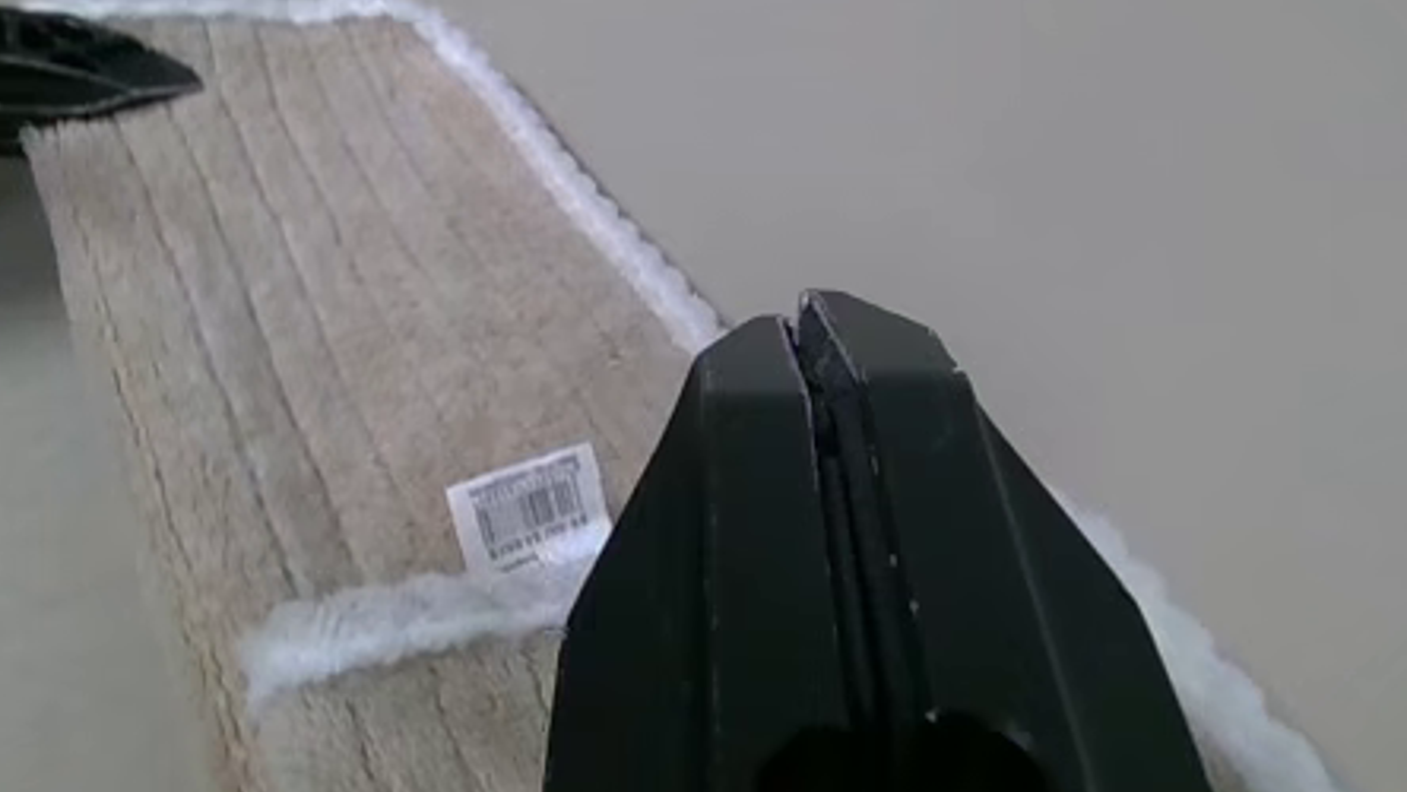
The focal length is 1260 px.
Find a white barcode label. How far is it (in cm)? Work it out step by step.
Position in the image: (540, 511)
Endpoints: (456, 532), (604, 495)
Span in pixels = √((604 - 456)² + (532 - 495)²) = 153 px
Physical span ≈ 2.5 cm
Distance = focal length · physical span / span in pixels = 1260 · 2.5 / 153 = 20.6 cm
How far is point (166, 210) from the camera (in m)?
0.270
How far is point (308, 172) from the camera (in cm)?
28.8
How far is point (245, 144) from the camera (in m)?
0.296
